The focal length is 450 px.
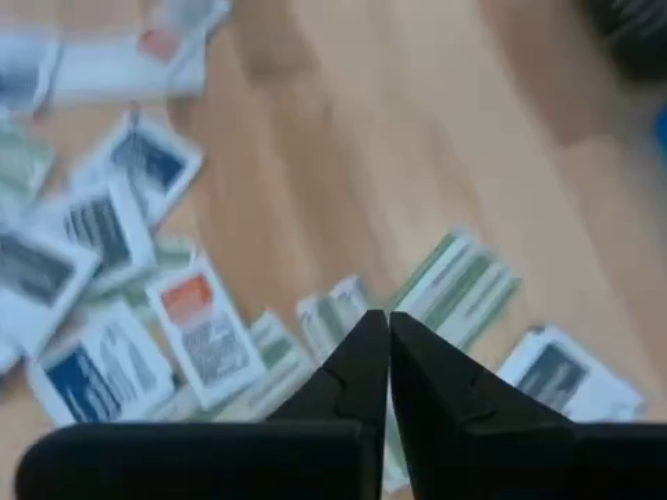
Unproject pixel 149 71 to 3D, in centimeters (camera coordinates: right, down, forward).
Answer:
(-9.7, -9.4, 23.9)

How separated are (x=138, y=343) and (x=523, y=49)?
24.4cm

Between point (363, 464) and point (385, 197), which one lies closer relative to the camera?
point (363, 464)

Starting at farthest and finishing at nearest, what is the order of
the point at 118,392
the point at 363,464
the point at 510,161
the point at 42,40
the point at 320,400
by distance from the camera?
the point at 42,40, the point at 510,161, the point at 118,392, the point at 320,400, the point at 363,464

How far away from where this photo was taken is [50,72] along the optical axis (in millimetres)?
240

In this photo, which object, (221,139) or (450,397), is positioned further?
(221,139)

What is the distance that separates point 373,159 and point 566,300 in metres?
0.113

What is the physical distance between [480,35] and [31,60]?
0.241 m

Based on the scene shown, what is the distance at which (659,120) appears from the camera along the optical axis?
21.6cm

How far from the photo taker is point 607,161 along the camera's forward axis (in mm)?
222

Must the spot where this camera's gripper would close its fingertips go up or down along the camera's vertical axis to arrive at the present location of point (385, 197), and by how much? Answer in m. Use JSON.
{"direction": "up", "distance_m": 0.044}

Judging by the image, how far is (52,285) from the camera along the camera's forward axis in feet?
0.648

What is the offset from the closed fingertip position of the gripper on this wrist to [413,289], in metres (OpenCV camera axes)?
(0.024, -0.001, 0.098)

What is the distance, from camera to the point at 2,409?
0.197 m

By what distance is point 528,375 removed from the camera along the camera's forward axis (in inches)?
7.67

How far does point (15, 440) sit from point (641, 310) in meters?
0.282

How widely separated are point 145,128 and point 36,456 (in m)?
0.222

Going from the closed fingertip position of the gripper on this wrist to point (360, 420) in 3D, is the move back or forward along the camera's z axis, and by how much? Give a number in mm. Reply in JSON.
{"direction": "back", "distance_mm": 51}

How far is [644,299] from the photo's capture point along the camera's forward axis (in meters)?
0.204

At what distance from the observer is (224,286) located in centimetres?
20.9

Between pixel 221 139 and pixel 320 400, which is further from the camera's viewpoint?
pixel 221 139

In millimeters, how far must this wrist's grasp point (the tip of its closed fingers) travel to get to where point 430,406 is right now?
39

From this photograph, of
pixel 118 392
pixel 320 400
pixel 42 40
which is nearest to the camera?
pixel 320 400

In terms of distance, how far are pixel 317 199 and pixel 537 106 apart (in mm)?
124

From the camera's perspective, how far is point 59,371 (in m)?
0.200

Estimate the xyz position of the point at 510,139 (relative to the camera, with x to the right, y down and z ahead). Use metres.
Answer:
(0.090, -0.056, 0.226)

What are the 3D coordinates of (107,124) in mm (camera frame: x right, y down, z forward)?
(-115, -64, 232)
